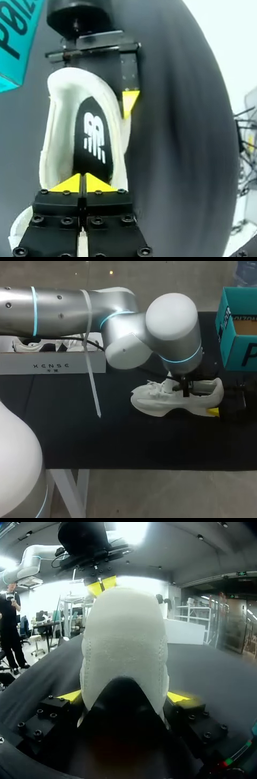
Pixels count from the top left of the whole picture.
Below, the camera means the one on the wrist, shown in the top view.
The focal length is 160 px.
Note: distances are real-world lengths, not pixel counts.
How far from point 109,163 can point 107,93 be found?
0.080m

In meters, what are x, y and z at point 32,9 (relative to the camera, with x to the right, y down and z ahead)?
(-0.212, -0.289, 0.255)

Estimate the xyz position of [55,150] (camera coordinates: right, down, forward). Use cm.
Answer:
(-7.2, 2.4, 14.7)

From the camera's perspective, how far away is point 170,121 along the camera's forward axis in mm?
225

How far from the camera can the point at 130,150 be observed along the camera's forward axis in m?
0.224

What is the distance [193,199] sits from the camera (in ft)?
0.675

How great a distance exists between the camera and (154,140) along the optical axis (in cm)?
22.3

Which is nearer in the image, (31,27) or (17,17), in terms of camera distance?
(17,17)

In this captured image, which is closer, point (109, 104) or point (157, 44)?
point (109, 104)

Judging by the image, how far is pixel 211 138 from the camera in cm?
21.6

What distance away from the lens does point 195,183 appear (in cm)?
20.9

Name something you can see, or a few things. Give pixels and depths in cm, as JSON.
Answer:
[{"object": "white logo", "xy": [94, 133], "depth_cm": 19.1}]

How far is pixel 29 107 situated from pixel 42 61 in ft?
0.325

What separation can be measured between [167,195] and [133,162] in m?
0.070

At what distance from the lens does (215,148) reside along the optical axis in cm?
21.4

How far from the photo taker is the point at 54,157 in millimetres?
145

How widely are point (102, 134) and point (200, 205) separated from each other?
0.591 feet

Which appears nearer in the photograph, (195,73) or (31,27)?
(195,73)
